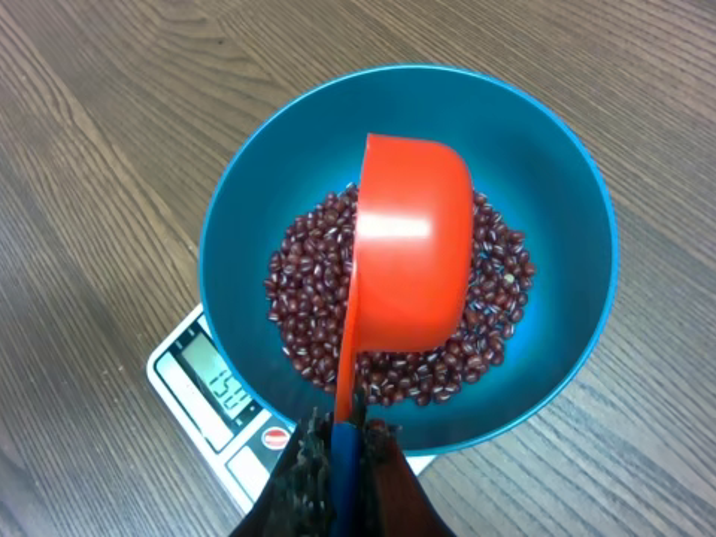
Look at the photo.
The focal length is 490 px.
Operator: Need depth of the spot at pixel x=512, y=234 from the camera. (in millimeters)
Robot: 244 millimeters.
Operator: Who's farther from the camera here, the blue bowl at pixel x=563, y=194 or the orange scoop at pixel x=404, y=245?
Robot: The blue bowl.
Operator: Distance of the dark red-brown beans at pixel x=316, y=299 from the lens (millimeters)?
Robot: 233 millimeters.
